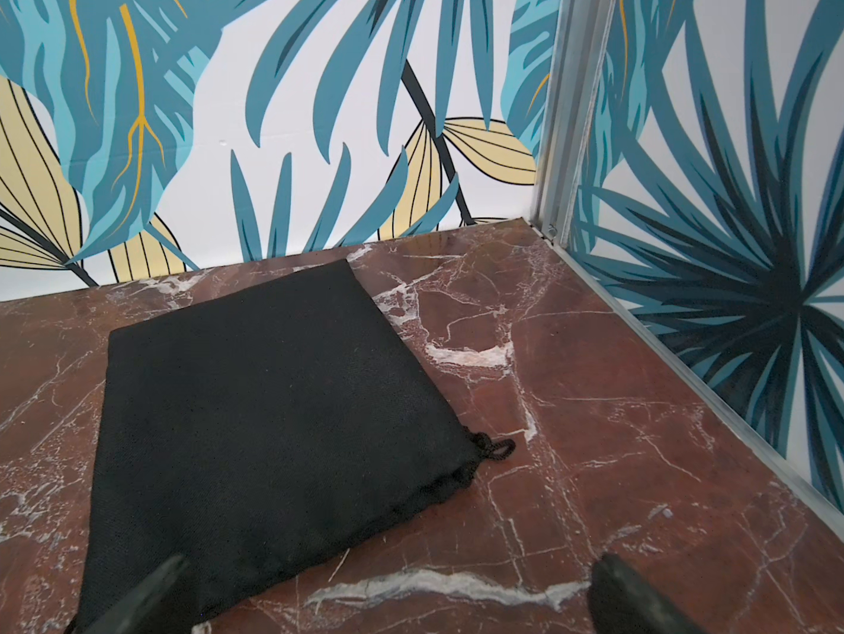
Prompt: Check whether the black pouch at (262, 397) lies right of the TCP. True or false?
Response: False.

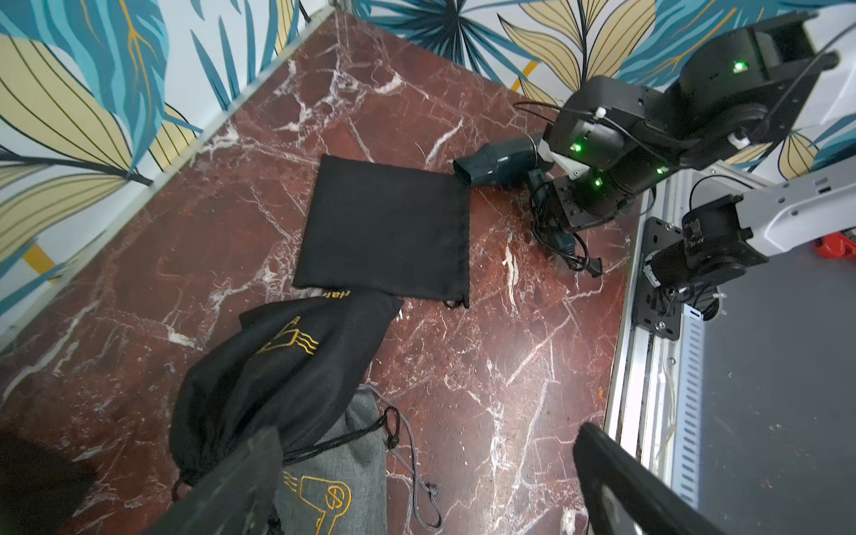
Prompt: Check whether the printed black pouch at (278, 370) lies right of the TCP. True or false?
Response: False.

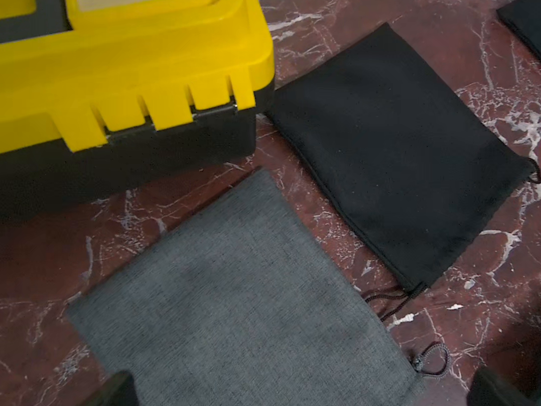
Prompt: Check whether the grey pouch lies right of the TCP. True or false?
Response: False.

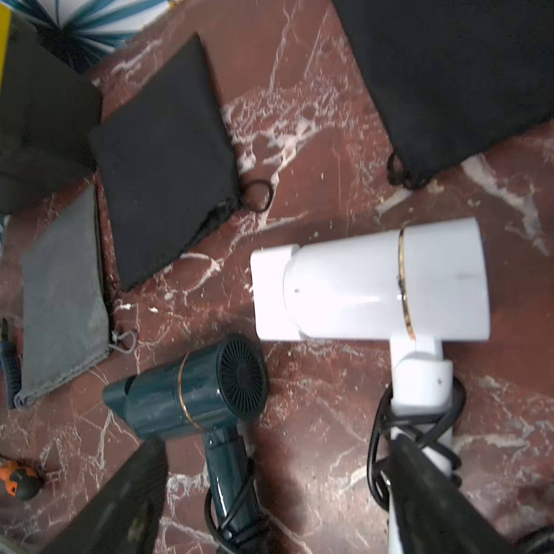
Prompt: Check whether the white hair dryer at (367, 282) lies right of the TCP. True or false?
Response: True.

